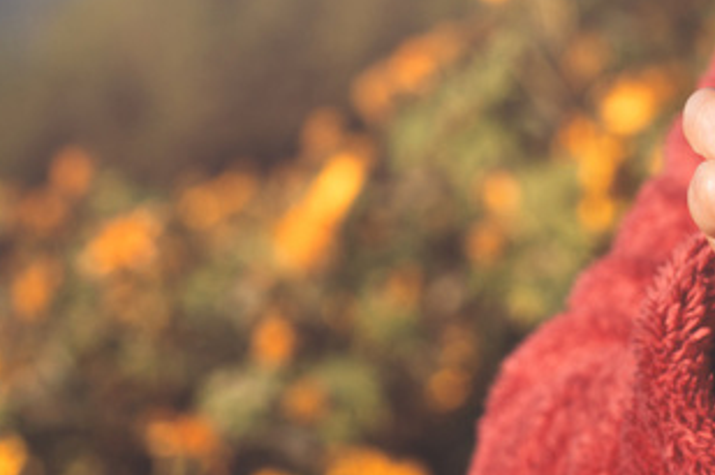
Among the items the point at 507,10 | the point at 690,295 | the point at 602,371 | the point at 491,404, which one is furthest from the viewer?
the point at 507,10

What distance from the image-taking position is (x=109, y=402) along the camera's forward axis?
2.23m

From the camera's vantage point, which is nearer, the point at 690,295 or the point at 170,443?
the point at 690,295

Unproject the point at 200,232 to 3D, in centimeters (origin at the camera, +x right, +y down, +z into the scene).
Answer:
(-38, -1, 289)

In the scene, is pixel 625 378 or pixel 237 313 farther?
pixel 237 313

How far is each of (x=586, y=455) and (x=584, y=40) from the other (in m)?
1.60

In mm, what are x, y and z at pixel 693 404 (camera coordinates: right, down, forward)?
(196, 98, 638)

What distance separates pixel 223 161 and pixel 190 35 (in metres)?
0.54

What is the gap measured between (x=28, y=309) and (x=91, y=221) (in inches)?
30.6

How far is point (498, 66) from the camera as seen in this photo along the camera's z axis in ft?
6.93

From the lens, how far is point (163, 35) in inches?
189

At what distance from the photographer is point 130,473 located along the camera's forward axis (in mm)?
2184

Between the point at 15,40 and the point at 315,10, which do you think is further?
the point at 15,40

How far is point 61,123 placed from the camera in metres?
4.89

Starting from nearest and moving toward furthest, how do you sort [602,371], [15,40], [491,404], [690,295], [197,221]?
[690,295], [602,371], [491,404], [197,221], [15,40]

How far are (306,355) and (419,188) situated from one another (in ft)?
1.53

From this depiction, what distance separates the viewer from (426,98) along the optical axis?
7.39ft

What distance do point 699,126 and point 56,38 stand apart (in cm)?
493

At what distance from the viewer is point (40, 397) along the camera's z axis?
85.5 inches

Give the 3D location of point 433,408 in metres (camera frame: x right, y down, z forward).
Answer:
(0.15, 0.32, 2.13)

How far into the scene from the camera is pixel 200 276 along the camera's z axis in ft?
8.32

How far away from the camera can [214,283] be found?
8.20ft

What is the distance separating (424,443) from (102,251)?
2.65ft
